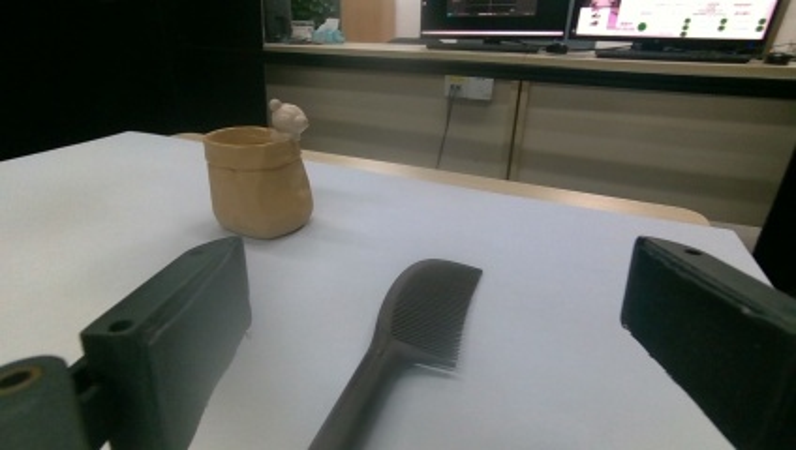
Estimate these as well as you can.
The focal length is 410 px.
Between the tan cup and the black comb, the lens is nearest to the black comb.
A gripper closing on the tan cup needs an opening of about 7.4 cm.
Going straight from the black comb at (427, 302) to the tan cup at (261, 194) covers 15.7 cm.
